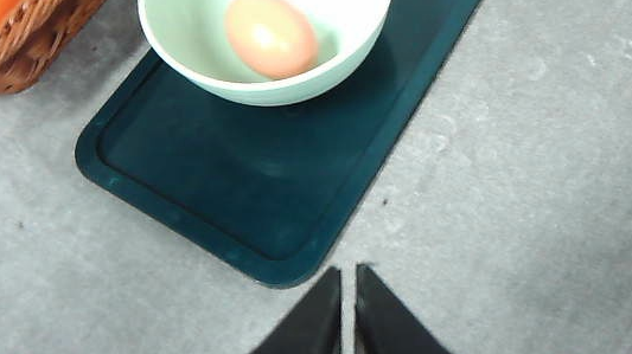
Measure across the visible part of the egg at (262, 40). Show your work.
Real span ≈ 4.3 cm
Edges: (240, 60), (300, 10)
Span in the image = sqrt((300 - 240)^2 + (60 - 10)^2) = 78 px
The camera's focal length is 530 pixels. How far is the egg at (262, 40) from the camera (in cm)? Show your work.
Distance from the camera = focal length * real span / span in the image = 530 * 4.3 / 78 = 29.2 cm
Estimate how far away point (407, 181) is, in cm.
29.2
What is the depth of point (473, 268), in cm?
27.1
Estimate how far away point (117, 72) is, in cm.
33.9
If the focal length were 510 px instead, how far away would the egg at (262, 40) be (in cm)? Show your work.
Distance from the camera = focal length * real span / span in the image = 510 * 4.3 / 78 = 28.1 cm
